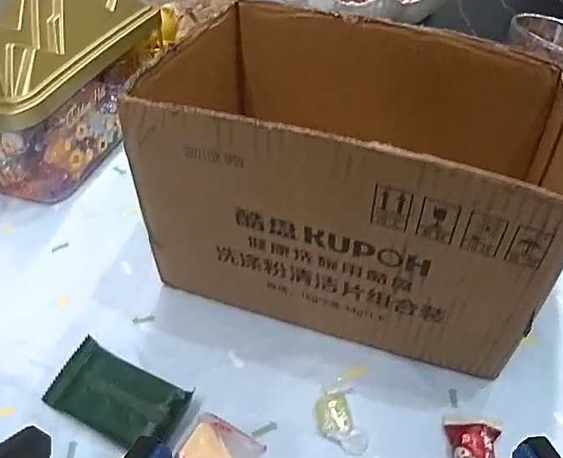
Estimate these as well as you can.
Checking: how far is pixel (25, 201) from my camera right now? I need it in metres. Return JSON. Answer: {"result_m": 0.430}
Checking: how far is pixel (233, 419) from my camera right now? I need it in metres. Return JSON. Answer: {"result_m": 0.282}
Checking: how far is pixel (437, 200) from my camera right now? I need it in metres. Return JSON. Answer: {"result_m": 0.211}
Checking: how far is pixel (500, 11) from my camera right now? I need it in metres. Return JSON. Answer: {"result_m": 0.757}
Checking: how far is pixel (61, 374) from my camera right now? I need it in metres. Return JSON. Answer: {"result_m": 0.298}
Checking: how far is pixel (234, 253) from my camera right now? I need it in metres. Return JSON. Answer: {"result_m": 0.292}
